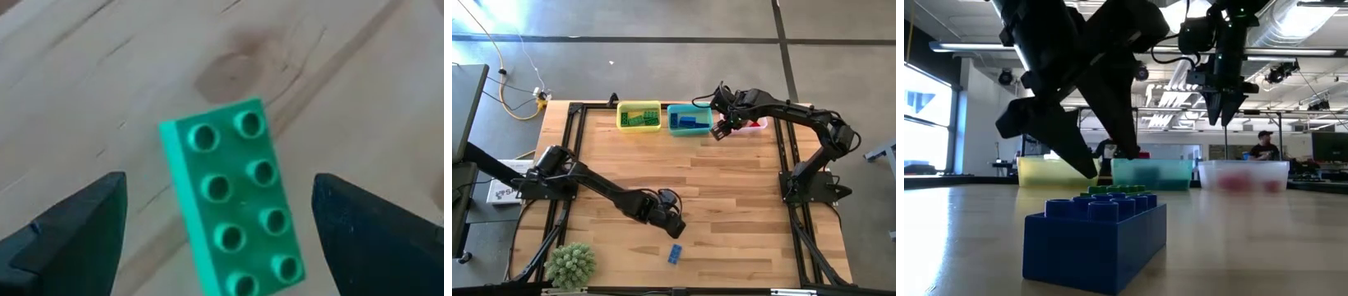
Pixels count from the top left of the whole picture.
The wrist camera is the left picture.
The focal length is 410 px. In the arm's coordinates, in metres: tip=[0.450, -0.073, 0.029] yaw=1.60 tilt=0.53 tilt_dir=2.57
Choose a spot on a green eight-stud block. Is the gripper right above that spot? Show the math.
Green eight-stud block: at (237, 205)
Going straight down, the gripper lands at: (205, 189)
Gap right in the picture ≈ 0.011 m
Gap up in the picture ≈ -0.005 m
Picture right, in the arm's axes = (cos(yaw), sin(yaw)) = (cos(1.60), sin(1.60)) = (-0.029, 1.000)
Picture up, in the arm's axes = (-sin(yaw), cos(yaw)) = (-1.000, -0.029)
Move = gap right · picture right + gap up · picture up = 0.011 · (-0.029, 1.000) + (-0.005) · (-1.000, -0.029) = (0.005, 0.011) m
New position = tip + move = (0.450, -0.073) + (0.005, 0.011) = (0.455, -0.062) m
Length of the move = √(0.005² + 0.011²) = 0.012 m
Lined up (within 0.02 m)? 0.012 < 0.02, so yes
